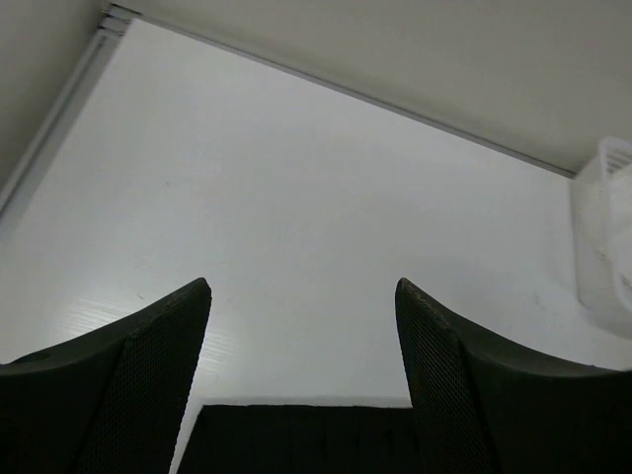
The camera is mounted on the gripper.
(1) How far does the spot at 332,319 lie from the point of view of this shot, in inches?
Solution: 22.3 in
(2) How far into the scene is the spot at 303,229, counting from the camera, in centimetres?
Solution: 60.5 cm
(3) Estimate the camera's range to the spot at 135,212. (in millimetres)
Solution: 545 mm
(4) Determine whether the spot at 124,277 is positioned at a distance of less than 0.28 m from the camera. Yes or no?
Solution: No
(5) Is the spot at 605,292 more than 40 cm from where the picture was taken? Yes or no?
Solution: Yes
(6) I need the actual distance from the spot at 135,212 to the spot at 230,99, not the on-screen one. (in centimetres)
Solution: 25.2 cm
